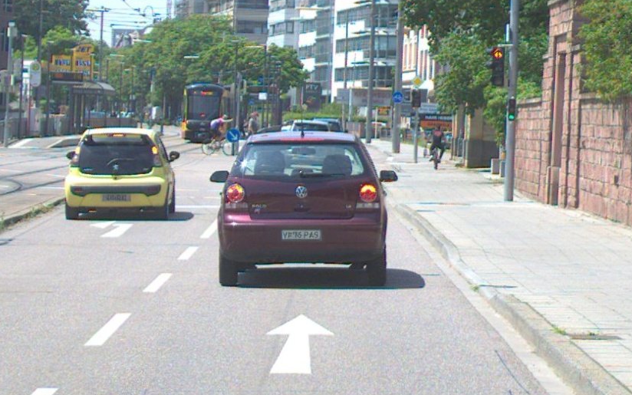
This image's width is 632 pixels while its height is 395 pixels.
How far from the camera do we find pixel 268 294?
76.7ft

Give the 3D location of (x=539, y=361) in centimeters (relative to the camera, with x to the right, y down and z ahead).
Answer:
(143, 104, 1676)

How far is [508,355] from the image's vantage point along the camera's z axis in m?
17.1

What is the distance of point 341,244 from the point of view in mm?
24265

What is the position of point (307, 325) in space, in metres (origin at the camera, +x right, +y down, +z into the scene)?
(-0.07, 0.95, 19.54)

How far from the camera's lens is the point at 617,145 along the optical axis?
42528 millimetres

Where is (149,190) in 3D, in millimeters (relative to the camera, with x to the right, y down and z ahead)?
(-2591, -105, 41030)

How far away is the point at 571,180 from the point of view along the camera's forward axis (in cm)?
5028

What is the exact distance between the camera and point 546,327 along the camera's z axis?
18.7 metres

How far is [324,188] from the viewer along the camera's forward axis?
2420cm

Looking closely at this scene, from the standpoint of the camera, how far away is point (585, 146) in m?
47.0

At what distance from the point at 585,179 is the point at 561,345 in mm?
29575

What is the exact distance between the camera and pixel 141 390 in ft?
48.6
